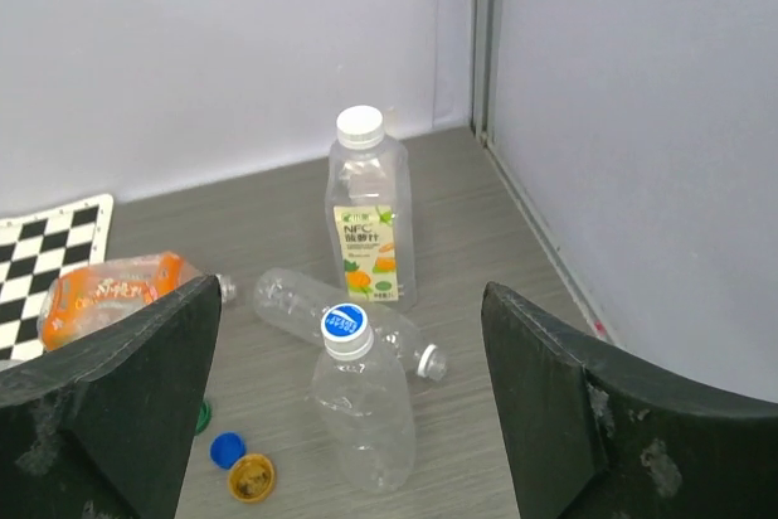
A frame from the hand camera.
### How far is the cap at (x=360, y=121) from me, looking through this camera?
44.9 centimeters from the camera.

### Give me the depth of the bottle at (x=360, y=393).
I'd estimate 35.6 centimeters.

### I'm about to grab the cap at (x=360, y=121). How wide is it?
I'd estimate 3.7 centimeters.

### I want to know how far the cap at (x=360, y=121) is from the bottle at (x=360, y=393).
Around 21.7 centimeters, point to point.

